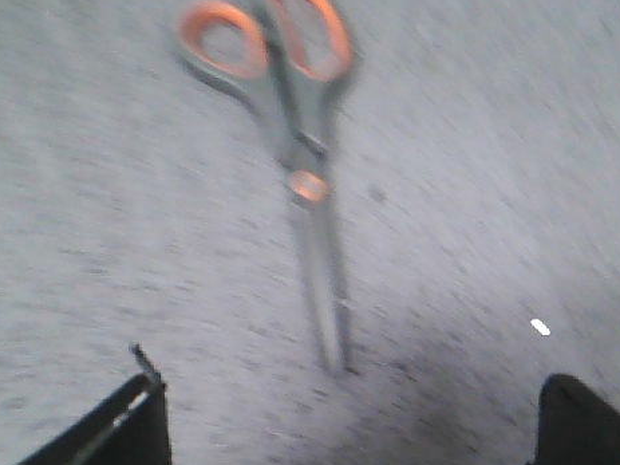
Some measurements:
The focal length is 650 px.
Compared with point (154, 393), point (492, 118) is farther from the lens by 194 millimeters.
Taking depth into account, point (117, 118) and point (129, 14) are 58 millimeters apart.
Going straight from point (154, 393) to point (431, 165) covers 207 millimeters.
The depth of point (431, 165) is 292 millimeters.
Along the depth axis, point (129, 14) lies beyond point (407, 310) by 54 millimeters.
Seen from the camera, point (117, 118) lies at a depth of 294 millimeters.
